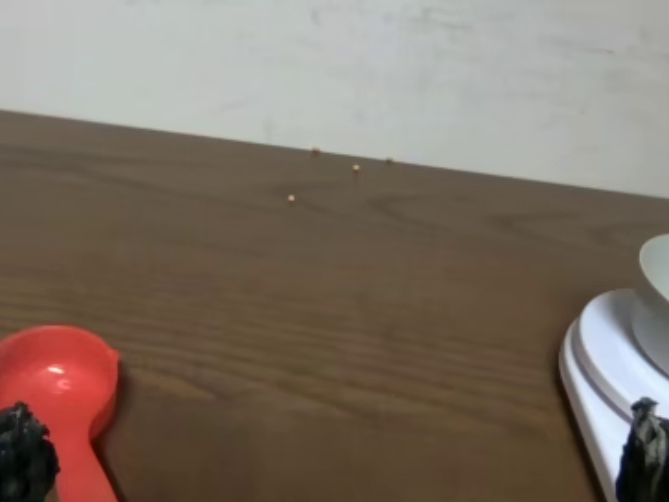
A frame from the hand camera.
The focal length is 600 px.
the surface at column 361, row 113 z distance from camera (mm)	586
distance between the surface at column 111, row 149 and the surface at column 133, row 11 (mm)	129
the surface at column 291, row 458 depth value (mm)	290
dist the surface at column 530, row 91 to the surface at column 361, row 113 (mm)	164
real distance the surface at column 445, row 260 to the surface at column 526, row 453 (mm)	181
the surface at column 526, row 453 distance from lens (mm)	310
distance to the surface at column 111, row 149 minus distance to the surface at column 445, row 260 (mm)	94
